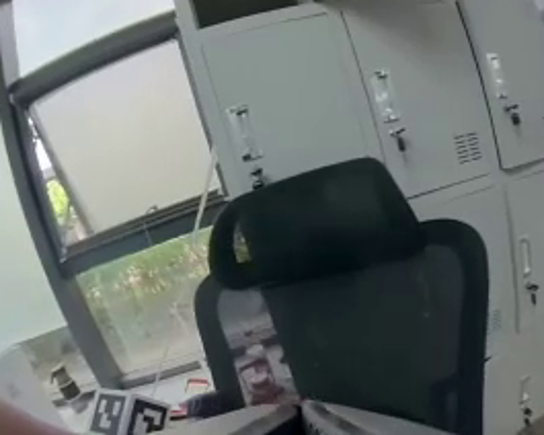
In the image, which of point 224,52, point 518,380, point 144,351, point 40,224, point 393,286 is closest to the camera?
point 393,286

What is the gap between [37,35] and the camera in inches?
50.74

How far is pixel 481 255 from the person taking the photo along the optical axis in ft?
1.354

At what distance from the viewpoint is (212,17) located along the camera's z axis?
79.5cm

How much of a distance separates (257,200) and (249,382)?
0.344 metres

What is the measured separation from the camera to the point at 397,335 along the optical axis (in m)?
0.458

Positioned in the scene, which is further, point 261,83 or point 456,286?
point 261,83

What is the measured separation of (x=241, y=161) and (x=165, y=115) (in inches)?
37.16

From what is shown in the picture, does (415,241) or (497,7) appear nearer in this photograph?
(415,241)

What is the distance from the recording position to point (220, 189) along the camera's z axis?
131.2 centimetres

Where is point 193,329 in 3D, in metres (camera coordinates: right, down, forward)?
(-0.382, 0.533, 1.421)

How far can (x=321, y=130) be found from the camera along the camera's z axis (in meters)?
0.606

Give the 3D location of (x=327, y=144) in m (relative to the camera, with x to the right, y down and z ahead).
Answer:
(0.109, -0.146, 0.608)

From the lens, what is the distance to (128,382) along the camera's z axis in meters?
1.373

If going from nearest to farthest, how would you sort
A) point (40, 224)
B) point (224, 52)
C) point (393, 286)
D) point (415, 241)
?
point (415, 241) → point (393, 286) → point (224, 52) → point (40, 224)

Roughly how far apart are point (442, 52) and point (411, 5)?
0.416 ft

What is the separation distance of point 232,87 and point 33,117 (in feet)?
4.273

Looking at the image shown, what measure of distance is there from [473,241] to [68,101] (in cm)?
166.5

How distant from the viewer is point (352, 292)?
0.499 m

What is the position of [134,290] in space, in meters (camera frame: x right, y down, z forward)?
(-0.650, 0.331, 1.379)

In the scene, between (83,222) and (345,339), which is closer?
(345,339)

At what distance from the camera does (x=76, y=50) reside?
1.229 m

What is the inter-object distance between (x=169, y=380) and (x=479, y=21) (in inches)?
68.99
